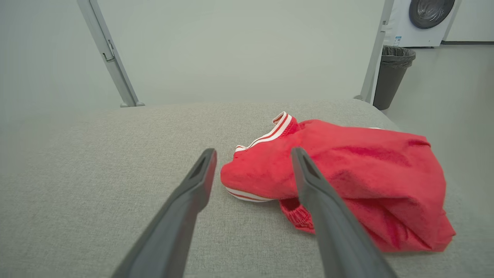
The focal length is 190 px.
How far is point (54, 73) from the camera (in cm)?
75.2
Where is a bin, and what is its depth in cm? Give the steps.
Pixel: (396, 75)
Opposite edges: (389, 105), (400, 47)
Size in pixels = sqrt((400 - 389)^2 + (105 - 47)^2) = 59 px
Physical size ≈ 27.9 cm
Distance from the camera = focal length * physical size / size in pixels = 190 * 27.9 / 59 = 89.8 cm
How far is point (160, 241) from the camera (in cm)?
6.0
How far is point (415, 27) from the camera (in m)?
1.506
